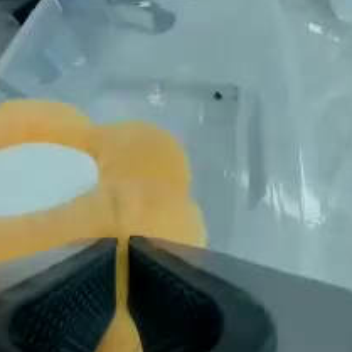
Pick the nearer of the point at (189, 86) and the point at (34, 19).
The point at (34, 19)

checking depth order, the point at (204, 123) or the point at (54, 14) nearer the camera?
The point at (54, 14)

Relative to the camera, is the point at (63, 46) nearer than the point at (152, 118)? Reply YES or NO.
YES

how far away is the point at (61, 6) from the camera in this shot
Approximately 0.413 meters

